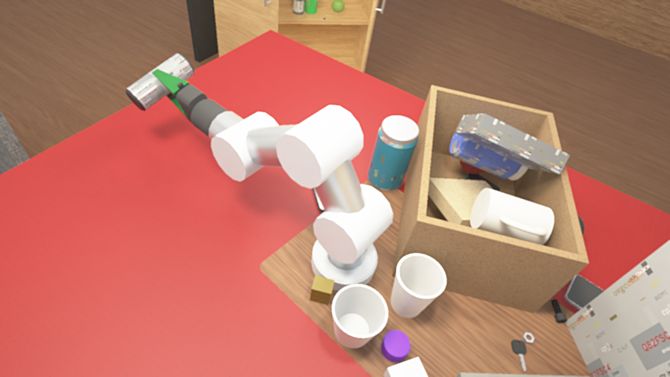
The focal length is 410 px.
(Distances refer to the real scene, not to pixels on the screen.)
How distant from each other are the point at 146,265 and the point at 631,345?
0.77 metres

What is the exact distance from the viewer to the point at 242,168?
0.69m

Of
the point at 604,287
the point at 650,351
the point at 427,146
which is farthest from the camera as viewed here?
the point at 604,287

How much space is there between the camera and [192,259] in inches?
28.36

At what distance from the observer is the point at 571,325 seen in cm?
71.3

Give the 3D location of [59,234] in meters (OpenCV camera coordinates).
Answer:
(-0.486, 0.081, 0.721)

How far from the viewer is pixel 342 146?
57.9 cm

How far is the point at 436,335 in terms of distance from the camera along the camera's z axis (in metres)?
0.68

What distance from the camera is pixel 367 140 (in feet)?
3.25

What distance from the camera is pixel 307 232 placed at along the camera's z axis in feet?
2.59

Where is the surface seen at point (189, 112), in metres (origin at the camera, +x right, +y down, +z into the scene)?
(-0.272, -0.142, 0.767)

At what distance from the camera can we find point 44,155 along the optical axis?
0.84 meters

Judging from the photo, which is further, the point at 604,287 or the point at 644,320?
the point at 604,287

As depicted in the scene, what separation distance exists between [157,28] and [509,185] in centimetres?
228.2

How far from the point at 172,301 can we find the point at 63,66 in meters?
1.97

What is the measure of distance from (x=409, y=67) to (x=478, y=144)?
71.26 inches

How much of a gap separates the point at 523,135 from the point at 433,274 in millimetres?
286

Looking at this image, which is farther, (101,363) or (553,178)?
(553,178)

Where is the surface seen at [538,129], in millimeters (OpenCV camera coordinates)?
(439, -126, 882)

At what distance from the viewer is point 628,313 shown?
0.60 m

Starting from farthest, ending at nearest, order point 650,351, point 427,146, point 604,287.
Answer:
point 604,287
point 427,146
point 650,351

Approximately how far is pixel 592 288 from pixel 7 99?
7.699ft
